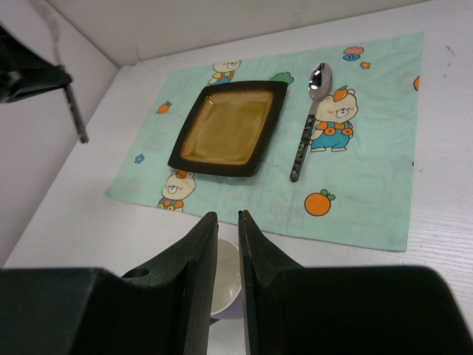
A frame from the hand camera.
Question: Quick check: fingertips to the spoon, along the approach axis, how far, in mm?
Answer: 350 mm.

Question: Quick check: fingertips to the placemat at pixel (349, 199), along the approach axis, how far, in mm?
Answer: 143 mm.

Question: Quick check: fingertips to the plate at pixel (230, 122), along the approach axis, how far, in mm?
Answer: 350 mm.

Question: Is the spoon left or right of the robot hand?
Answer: Right.

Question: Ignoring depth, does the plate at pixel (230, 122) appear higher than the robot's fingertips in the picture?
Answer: Yes.

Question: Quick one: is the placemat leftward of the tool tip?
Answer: No.

